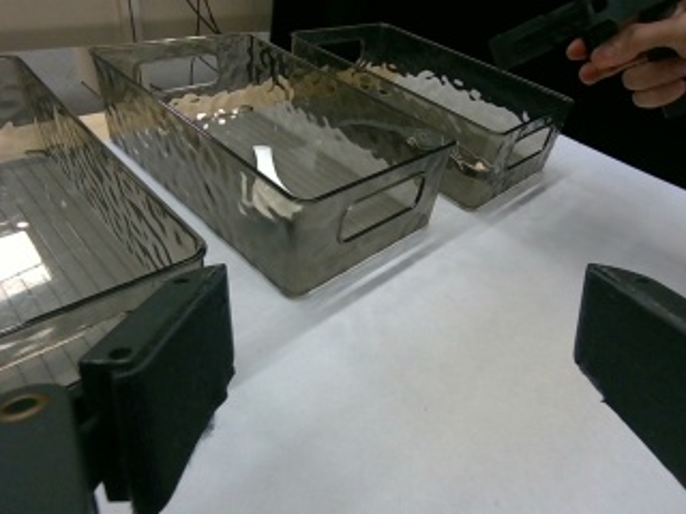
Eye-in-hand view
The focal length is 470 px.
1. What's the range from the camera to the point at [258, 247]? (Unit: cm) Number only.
30.2
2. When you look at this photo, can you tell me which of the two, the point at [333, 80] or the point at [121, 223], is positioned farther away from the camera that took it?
point at [333, 80]
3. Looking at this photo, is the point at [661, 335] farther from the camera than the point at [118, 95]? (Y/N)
N
